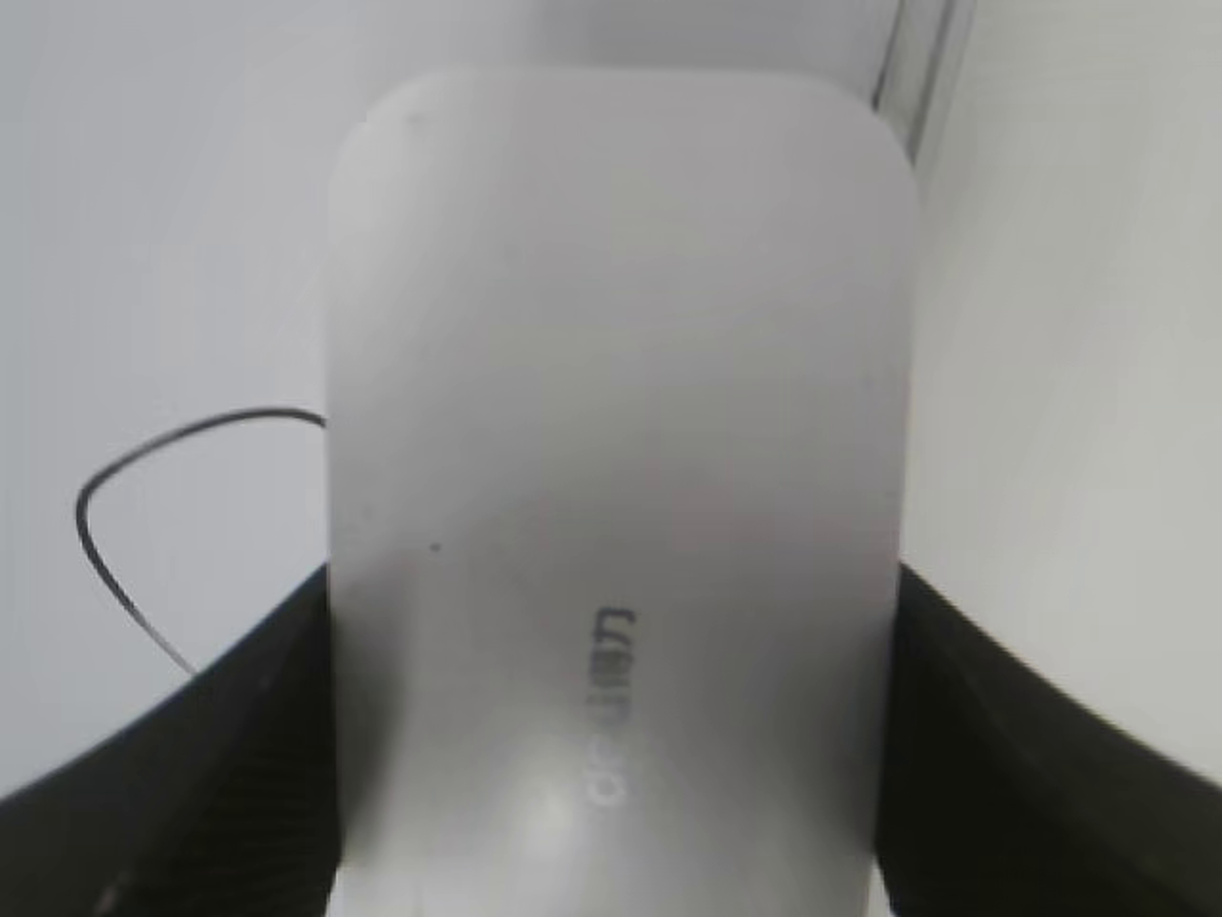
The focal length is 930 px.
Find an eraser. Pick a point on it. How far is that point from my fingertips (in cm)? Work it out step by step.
Where the fingertips would meet: pixel (606, 619), depth ≈ 12.1 cm
Eraser: pixel (613, 440), depth ≈ 9.5 cm
Ahead = object depth − fingertip depth = 9.5 − 12.1 = -2.6 cm
Right of the fingertips ≈ 0.1 cm
Down from the fingertips ≈ -2.4 cm
Distance = √(ahead² + right² + down²) = √((-2.6)² + 0.1² + (-2.4)²) = 3.5 cm
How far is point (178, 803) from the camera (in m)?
0.068
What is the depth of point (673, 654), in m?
0.098
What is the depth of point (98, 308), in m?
0.233
